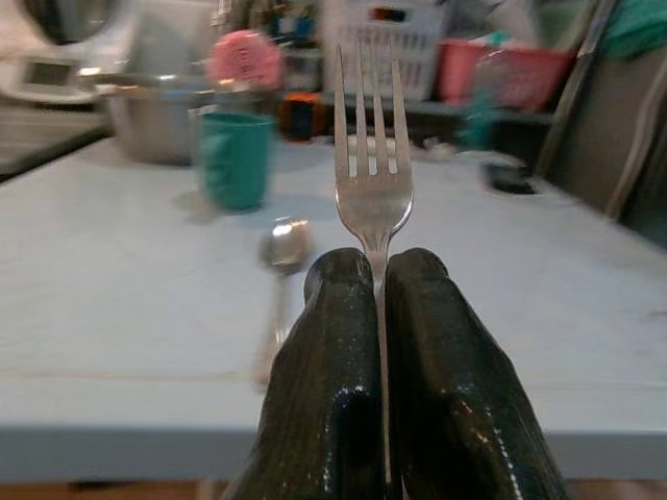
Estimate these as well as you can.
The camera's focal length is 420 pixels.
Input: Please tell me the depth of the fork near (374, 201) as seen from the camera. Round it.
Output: 12 cm.
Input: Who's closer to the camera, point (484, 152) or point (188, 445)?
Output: Point (188, 445).
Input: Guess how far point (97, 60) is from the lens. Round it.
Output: The depth is 89 cm.
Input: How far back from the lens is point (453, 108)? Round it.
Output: That's 88 cm.
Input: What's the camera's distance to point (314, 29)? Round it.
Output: That's 102 cm.
